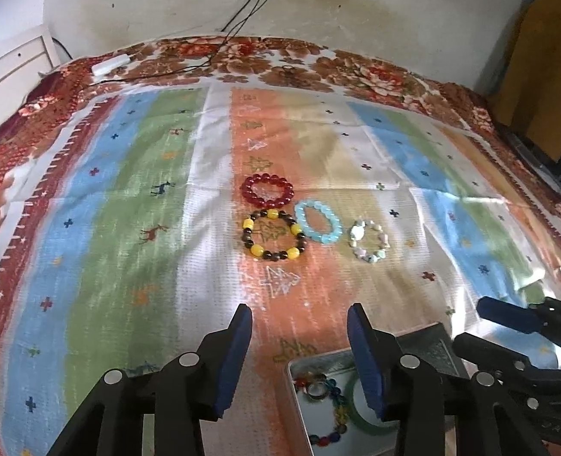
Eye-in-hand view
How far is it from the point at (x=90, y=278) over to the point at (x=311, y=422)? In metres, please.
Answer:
Roughly 0.263 m.
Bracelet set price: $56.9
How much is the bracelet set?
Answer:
It costs $56.9.
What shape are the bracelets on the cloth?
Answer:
Round
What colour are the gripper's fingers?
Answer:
The gripper's fingers are black.
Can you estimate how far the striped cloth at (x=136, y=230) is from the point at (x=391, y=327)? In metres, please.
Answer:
Around 0.311 m.
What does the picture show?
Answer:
Four beaded bracelets lie on a striped, patterned cloth, with black robot grippers and an open container holding more beaded items in the foreground.
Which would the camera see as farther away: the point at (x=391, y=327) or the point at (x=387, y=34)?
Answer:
Looks like the point at (x=387, y=34).
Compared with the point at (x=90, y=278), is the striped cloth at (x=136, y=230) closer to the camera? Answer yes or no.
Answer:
no
